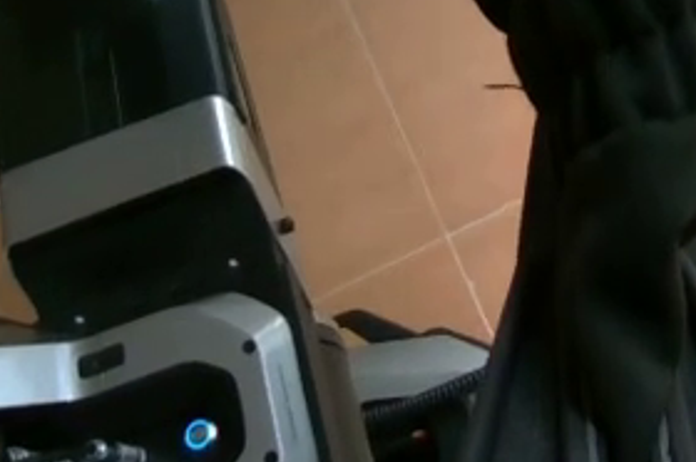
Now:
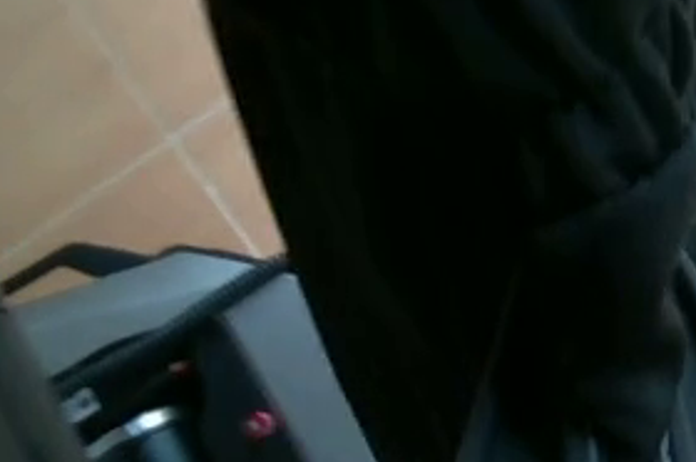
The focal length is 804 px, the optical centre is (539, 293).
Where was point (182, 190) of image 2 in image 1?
[448, 281]
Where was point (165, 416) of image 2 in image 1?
out of view
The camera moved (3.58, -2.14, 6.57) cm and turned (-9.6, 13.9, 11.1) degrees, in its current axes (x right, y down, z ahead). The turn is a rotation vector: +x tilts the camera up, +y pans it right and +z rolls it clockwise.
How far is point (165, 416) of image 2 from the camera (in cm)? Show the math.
Match in image 1: out of view, so can't triangulate
Depth by eye ≈ 89.5 cm
